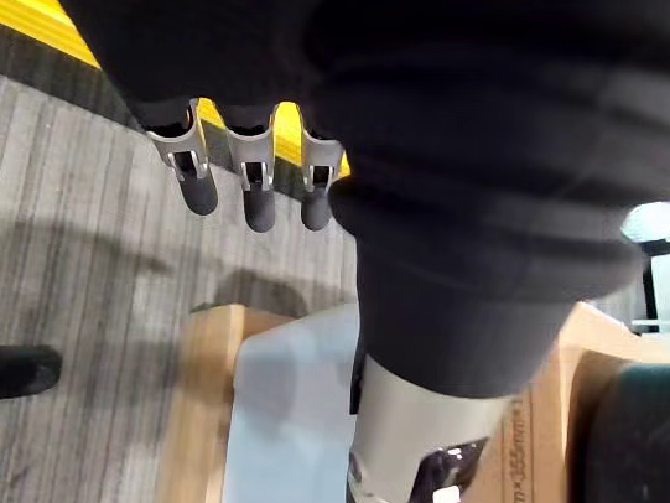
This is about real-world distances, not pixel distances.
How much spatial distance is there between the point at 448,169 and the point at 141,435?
0.628 m

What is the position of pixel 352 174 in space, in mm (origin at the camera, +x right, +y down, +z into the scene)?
(3, -15, 72)

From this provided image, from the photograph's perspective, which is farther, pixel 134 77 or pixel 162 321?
pixel 162 321

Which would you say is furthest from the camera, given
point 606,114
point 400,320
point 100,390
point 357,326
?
point 100,390

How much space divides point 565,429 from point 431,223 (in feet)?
0.584

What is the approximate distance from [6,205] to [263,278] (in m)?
0.374

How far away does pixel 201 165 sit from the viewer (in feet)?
0.509

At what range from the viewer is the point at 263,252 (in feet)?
2.308

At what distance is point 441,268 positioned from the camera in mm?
62

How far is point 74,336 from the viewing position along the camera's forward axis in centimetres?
50.7

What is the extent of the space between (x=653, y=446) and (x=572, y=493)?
44 mm

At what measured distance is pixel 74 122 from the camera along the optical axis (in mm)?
553

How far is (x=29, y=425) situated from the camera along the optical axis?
1.512ft

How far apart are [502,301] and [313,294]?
0.703m

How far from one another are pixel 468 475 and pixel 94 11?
127mm

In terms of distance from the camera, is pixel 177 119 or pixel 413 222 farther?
pixel 177 119

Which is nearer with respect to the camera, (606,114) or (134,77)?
(606,114)

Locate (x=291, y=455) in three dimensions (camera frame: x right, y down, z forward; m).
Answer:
(-0.043, 0.201, 0.356)

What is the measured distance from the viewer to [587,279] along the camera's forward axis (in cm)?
6.3

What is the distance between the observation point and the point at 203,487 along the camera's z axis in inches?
19.49

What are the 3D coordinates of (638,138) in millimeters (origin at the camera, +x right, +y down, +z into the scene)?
(42, -16, 53)

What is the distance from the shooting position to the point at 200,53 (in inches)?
3.02

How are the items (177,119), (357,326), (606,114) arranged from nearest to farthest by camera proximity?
(606,114)
(177,119)
(357,326)
